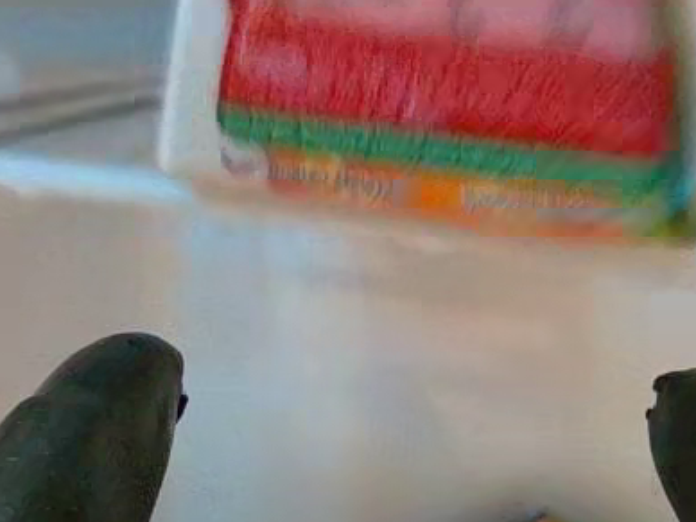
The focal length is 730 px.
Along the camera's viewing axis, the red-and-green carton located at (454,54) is 3 inches out.
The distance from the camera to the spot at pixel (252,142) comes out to 4 inches.
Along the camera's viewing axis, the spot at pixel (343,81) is 3 inches out.
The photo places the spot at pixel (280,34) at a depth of 3 inches.
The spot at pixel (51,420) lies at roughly 3 inches from the camera.
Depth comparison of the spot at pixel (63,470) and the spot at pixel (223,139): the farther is the spot at pixel (223,139).
